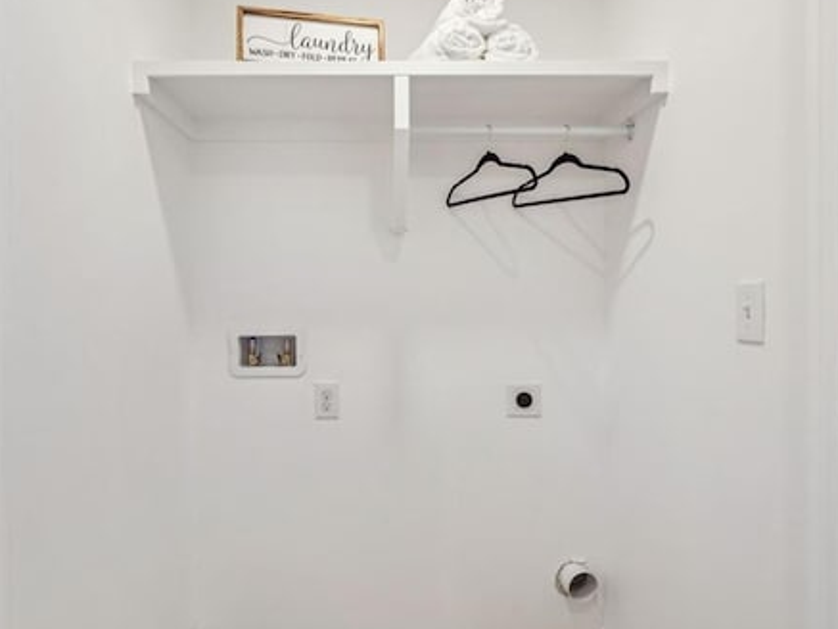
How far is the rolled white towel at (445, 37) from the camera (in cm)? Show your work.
Endpoints: (412, 54), (484, 54)
Real size ≈ 18.5 cm
Size in pixels = 484 - 412 = 72 px
Focal length ≈ 580 px
Depth = focal length × real size / size in pixels = 580 × 18.5 / 72 = 149.0 cm
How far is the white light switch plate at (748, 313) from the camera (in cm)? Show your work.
Endpoints: (750, 282), (750, 345)
Real size ≈ 12.3 cm
Size in pixels = 345 - 282 = 63 px
Depth = focal length × real size / size in pixels = 580 × 12.3 / 63 = 113.2 cm
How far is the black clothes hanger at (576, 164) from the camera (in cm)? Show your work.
Endpoints: (511, 197), (631, 182)
Real size ≈ 36.3 cm
Size in pixels = √((631 - 511)² + (197 - 182)²) = 121 px
Depth = focal length × real size / size in pixels = 580 × 36.3 / 121 = 174.0 cm
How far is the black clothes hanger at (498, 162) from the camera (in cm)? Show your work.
Endpoints: (451, 186), (535, 186)
Real size ≈ 26.4 cm
Size in pixels = 535 - 451 = 84 px
Depth = focal length × real size / size in pixels = 580 × 26.4 / 84 = 182.3 cm
